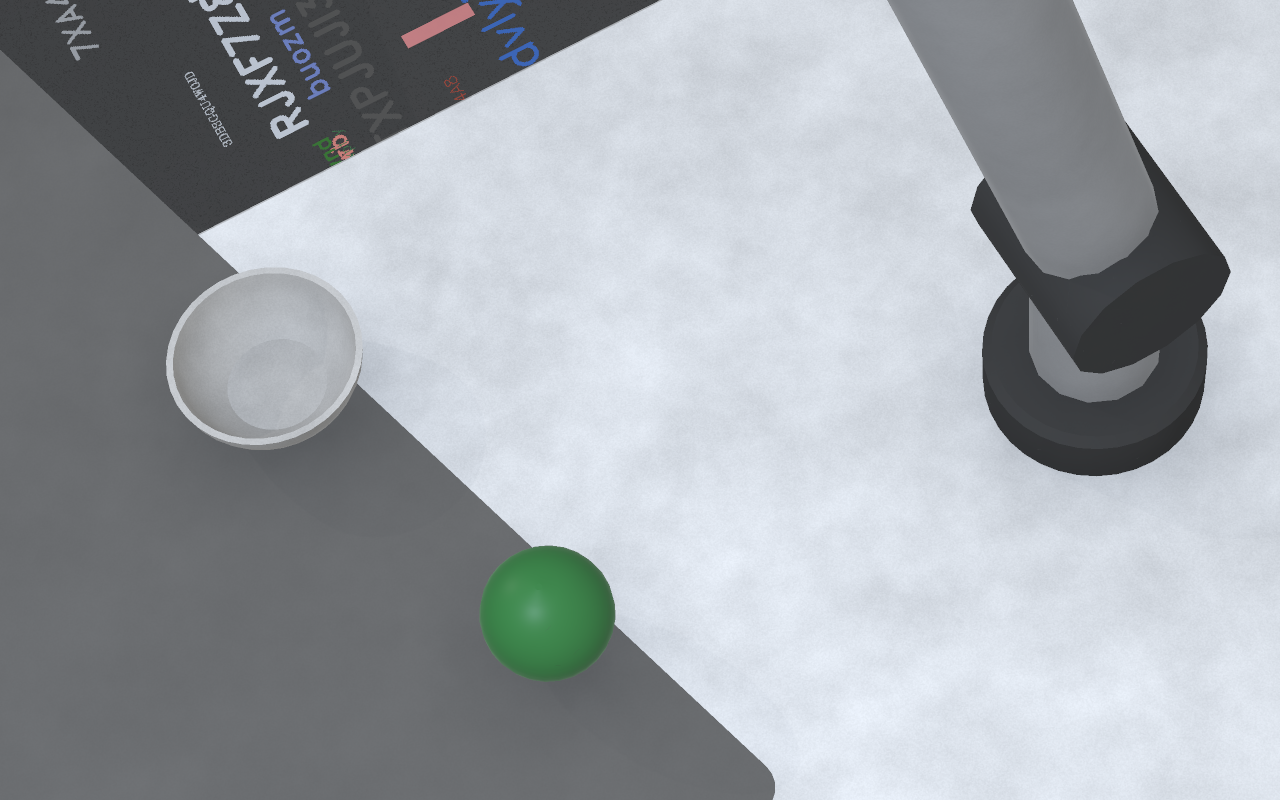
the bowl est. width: 0.09m.
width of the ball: 0.06m.
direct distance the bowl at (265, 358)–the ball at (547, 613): 0.21m.
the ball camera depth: 1.36m.
